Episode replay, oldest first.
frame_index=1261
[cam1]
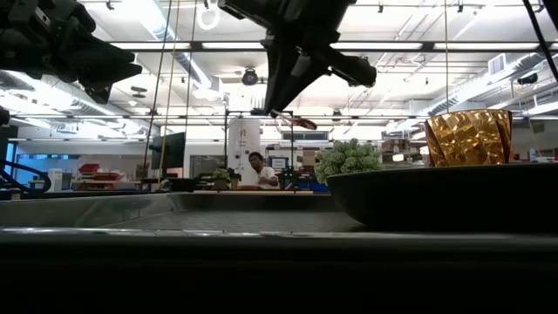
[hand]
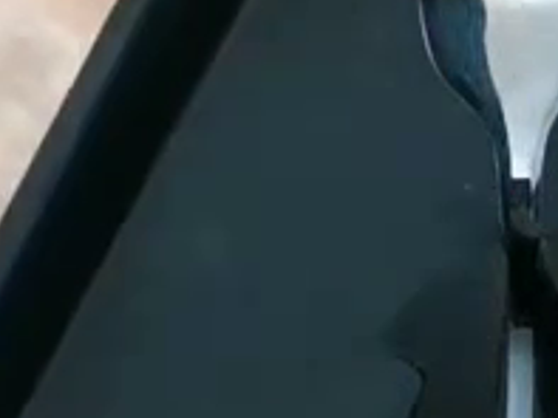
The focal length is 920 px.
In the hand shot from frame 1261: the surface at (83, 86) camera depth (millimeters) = 244
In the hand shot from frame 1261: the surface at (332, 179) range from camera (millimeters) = 236
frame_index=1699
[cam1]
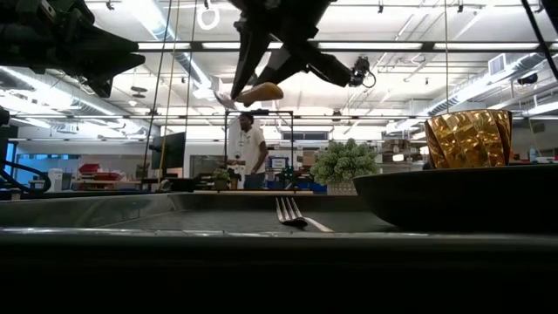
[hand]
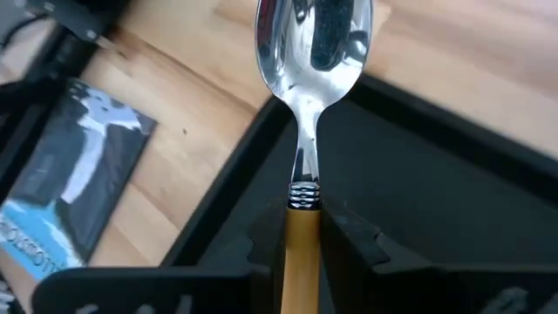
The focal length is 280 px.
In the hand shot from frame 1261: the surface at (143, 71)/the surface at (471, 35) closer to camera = surface at (471, 35)
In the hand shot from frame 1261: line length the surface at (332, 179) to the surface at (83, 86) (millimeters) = 68
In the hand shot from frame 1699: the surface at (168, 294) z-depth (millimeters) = 35
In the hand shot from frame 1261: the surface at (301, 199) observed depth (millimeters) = 240
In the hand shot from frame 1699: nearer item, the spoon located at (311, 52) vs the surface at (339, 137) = spoon located at (311, 52)
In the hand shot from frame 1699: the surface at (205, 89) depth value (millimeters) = 289
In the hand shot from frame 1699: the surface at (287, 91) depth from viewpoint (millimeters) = 105
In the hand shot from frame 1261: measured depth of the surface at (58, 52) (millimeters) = 275
